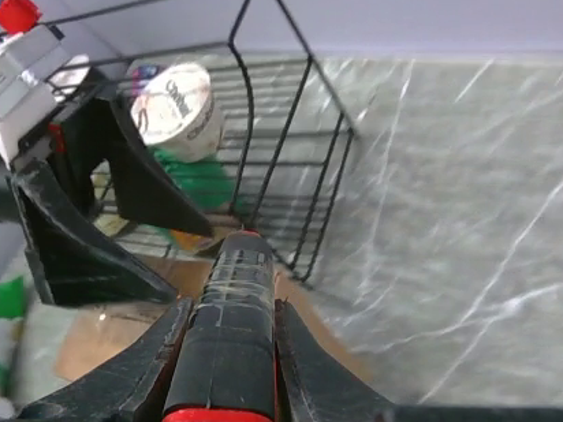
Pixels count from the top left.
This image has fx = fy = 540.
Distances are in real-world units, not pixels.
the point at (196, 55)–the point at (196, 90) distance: 0.400 metres
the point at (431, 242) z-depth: 0.545 metres
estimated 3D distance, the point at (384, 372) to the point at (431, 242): 0.138 metres
